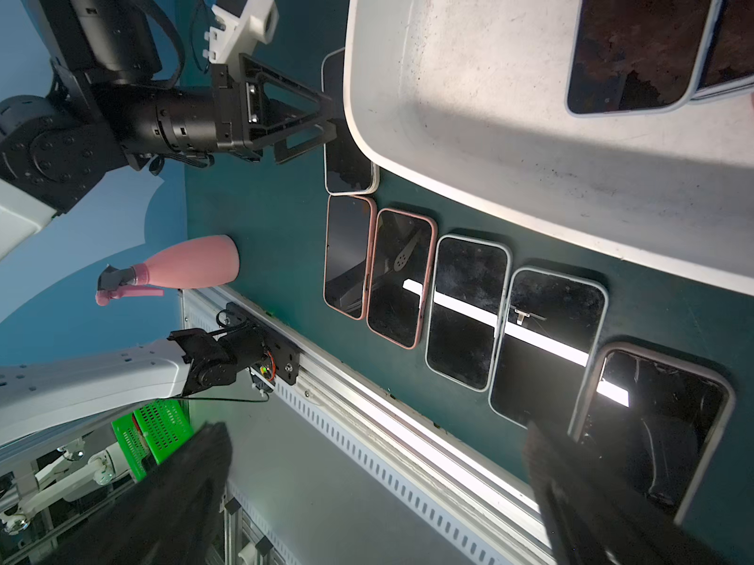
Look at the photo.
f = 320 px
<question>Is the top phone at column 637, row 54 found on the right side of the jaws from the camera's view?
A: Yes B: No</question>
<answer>A</answer>
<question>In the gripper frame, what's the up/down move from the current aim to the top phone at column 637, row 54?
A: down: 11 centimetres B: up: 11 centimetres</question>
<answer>B</answer>
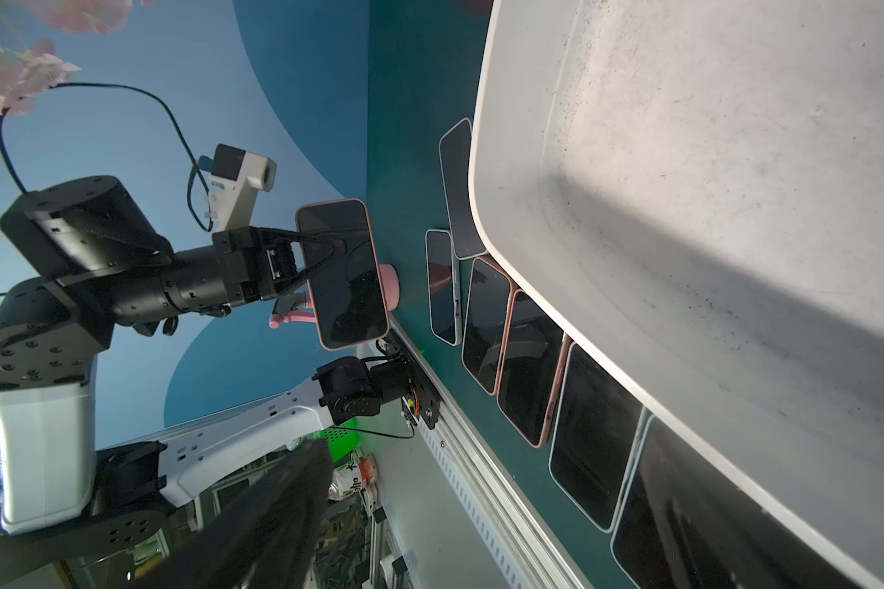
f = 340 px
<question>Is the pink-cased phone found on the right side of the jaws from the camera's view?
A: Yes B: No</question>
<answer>B</answer>
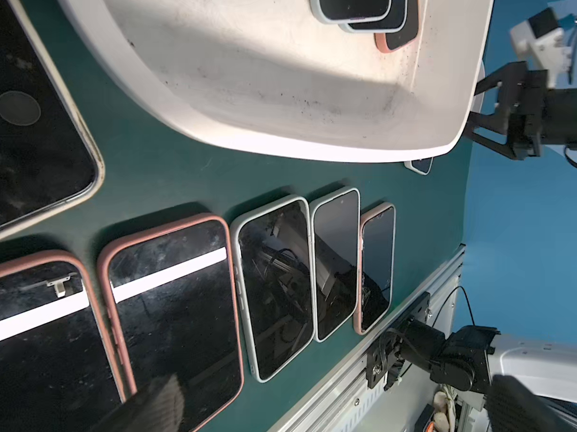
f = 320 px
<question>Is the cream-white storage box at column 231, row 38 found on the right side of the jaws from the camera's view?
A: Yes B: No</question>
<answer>B</answer>
